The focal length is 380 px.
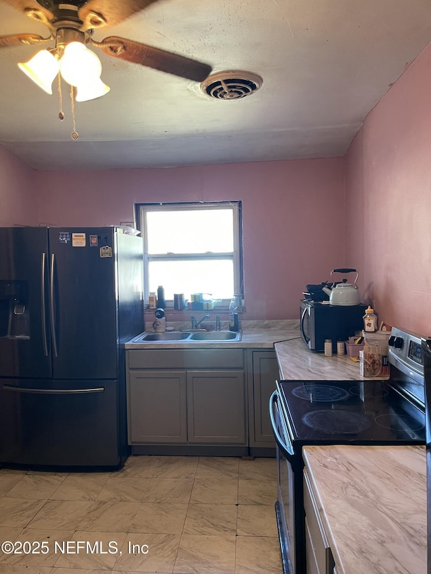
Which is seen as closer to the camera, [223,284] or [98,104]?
[98,104]

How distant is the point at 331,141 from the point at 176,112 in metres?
1.26

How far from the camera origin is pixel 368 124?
2.49 m

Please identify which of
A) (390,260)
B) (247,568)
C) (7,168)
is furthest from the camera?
(7,168)

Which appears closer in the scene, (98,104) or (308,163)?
(98,104)

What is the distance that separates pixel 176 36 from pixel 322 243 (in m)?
2.10

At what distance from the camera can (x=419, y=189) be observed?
174 centimetres

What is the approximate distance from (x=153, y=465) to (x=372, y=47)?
2867mm

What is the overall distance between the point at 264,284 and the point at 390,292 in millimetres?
1328

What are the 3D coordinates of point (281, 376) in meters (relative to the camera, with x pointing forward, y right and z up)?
(2.01, 0.35, -0.48)

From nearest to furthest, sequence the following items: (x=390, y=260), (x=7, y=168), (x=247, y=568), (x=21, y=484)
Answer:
(x=247, y=568)
(x=390, y=260)
(x=21, y=484)
(x=7, y=168)

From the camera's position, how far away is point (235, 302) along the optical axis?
3320 mm

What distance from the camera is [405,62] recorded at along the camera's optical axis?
5.98 feet

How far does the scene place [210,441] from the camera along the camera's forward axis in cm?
282

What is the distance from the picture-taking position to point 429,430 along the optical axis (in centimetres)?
58

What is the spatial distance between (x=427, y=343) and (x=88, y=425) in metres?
2.56

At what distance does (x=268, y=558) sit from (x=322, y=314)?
134cm

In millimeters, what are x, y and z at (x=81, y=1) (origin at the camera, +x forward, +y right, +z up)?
(1261, -448, 955)

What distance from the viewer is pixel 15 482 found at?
2.59 meters

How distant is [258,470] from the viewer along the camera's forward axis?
2.66m

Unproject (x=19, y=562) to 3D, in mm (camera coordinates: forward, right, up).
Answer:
(1878, -976, -1369)

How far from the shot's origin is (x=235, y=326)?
3217 mm

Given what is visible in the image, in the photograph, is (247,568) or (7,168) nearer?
(247,568)
